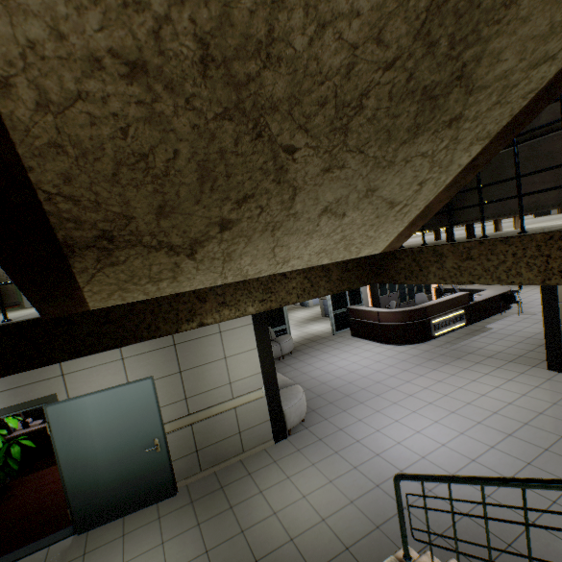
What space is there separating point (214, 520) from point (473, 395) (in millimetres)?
5654

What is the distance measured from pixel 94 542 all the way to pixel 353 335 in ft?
31.8

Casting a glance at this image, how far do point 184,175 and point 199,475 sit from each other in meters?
5.76

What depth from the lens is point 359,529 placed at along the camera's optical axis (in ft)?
12.9

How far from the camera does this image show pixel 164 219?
1.35 metres

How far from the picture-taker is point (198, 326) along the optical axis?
89.0 inches

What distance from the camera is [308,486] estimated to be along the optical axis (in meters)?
4.78

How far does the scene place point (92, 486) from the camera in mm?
4504

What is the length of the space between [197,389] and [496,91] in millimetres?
5381

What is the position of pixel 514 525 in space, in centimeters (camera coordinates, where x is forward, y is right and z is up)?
(371, 279, -292)

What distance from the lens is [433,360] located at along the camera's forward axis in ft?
28.7

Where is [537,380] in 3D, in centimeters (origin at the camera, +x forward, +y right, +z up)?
(685, 559, -219)

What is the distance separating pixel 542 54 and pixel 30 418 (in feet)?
32.3

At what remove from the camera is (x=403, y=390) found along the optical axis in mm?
7333

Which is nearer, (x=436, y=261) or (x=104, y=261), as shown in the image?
(x=104, y=261)

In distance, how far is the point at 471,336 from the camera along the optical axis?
10.1 m

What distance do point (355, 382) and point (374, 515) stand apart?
4095 mm

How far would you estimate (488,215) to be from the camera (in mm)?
2367

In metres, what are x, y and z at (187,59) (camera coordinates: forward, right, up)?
(0.85, -0.26, 0.61)

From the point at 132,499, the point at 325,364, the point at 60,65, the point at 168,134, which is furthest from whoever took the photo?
the point at 325,364

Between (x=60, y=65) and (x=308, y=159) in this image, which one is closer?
(x=60, y=65)

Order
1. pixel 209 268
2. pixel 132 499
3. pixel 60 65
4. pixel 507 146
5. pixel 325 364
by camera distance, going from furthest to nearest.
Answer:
pixel 325 364, pixel 132 499, pixel 507 146, pixel 209 268, pixel 60 65

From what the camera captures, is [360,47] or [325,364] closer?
[360,47]
